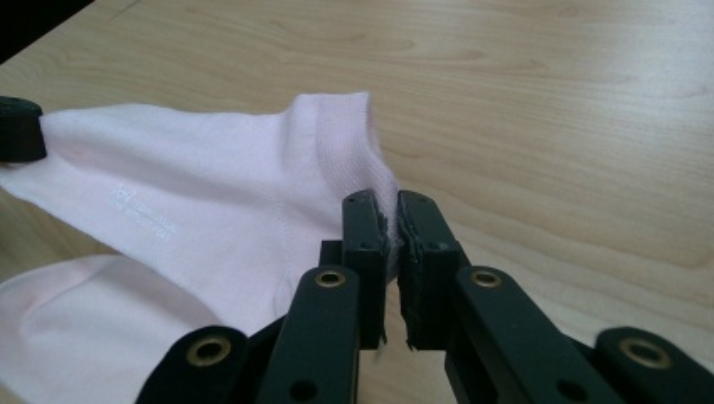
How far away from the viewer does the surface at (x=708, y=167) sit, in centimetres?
16.4cm
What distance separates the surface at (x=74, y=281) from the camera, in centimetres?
19.5cm
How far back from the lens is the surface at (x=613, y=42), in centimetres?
22.0cm
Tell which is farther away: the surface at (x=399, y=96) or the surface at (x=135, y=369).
The surface at (x=399, y=96)
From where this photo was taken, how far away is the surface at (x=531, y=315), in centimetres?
6.1cm
